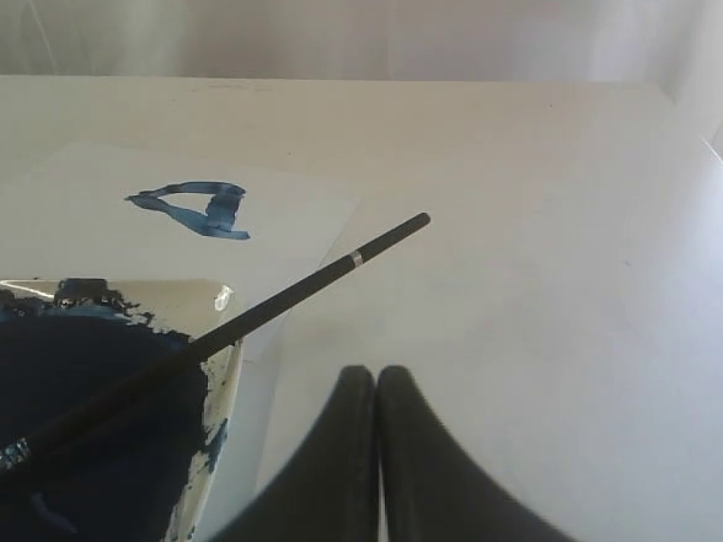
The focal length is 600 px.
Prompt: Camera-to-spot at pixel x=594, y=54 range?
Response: Close to 743 mm.

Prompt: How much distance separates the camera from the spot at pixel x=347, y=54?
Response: It's roughly 768 mm from the lens.

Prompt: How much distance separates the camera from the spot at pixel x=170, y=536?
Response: It's 262 mm away.

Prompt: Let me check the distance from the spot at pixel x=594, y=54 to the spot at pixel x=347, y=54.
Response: Approximately 306 mm.

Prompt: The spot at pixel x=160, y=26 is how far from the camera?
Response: That's 765 mm.

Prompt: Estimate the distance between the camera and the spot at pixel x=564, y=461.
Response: Close to 293 mm.

